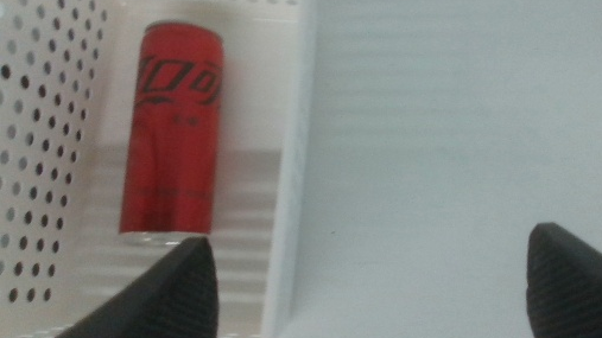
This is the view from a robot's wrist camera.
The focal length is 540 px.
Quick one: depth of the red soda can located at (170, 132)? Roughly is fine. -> 333 mm
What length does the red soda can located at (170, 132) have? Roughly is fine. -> 131 mm
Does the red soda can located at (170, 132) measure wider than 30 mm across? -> Yes
